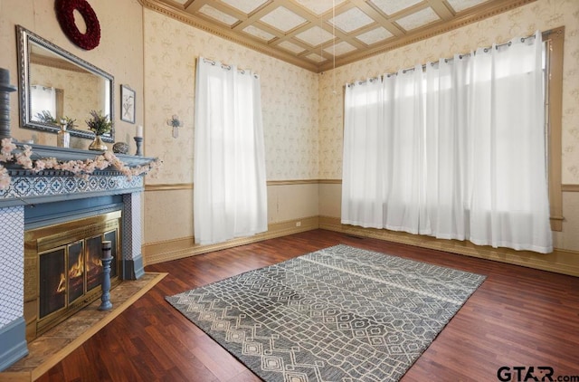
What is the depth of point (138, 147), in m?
2.975
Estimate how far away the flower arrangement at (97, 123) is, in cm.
256.4
